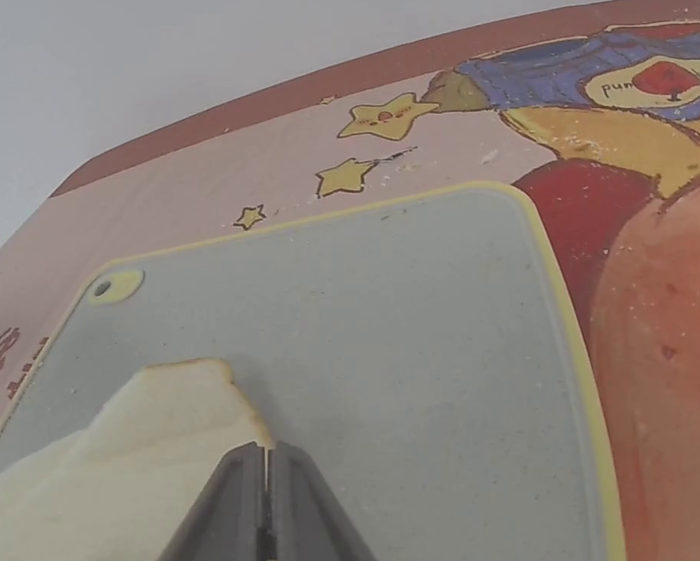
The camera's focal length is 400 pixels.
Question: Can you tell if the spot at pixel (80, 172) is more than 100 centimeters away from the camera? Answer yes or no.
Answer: No.

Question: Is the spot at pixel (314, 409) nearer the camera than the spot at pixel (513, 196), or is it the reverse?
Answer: The spot at pixel (314, 409).

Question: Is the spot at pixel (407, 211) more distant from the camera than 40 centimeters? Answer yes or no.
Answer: No.

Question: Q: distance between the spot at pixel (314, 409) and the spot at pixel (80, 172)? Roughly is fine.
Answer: 55 centimeters.

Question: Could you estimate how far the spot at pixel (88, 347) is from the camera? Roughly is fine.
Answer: 18 centimeters.

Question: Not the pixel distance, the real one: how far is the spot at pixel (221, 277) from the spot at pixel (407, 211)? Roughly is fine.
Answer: 9 centimeters.

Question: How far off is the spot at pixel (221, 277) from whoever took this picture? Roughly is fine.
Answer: 19 centimeters.

